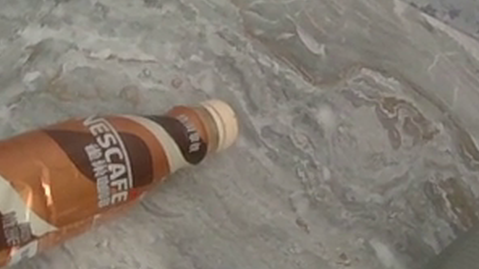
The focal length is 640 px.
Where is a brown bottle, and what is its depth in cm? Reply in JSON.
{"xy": [28, 190], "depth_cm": 29.1}
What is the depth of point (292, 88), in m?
0.47
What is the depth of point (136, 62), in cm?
42.9
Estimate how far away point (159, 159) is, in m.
0.35
